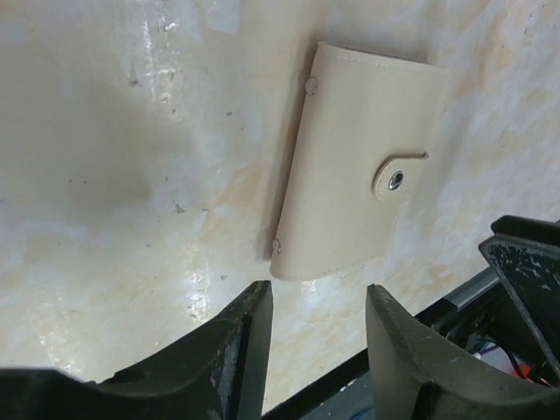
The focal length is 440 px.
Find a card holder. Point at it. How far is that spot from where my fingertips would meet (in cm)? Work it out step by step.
Where the fingertips would meet: pixel (315, 296), depth ≈ 14.9 cm
Card holder: pixel (373, 93), depth ≈ 18.0 cm
Ahead = object depth - fingertip depth = 18.0 - 14.9 = 3.1 cm
Right of the fingertips ≈ 2.4 cm
Down from the fingertips ≈ -7.9 cm
Straight-line distance = sqrt(ahead^2 + right^2 + down^2) = sqrt(3.1^2 + 2.4^2 + (-7.9)^2) = 8.8 cm
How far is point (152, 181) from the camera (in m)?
0.155
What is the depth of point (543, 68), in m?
0.294
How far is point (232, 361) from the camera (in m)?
0.085
